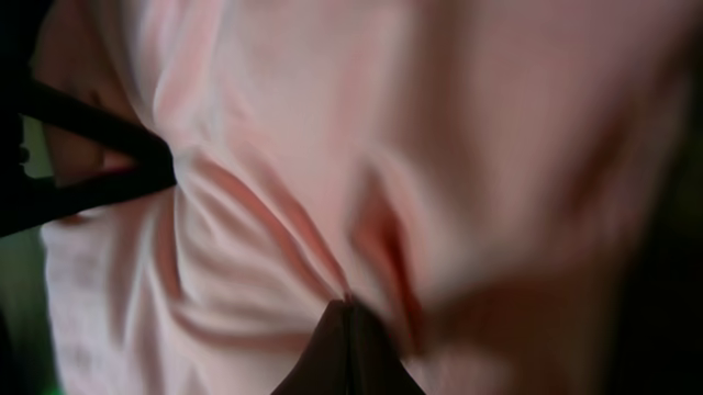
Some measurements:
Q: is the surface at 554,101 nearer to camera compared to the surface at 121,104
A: Yes.
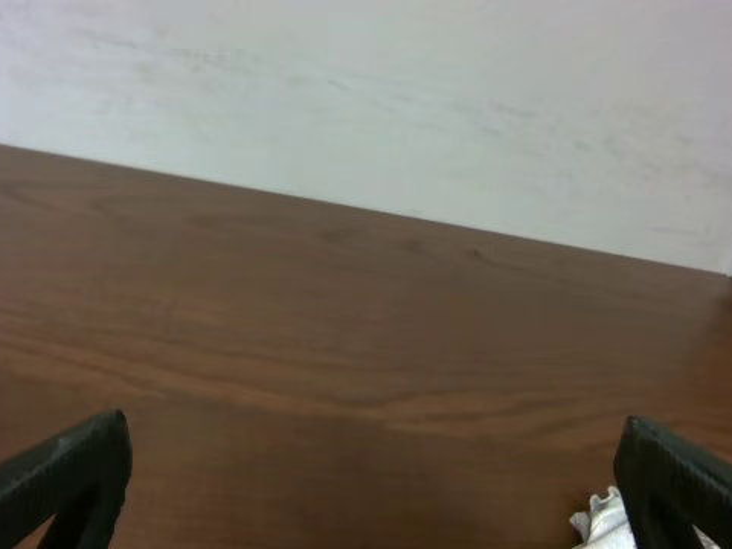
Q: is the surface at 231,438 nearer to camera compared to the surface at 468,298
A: Yes.
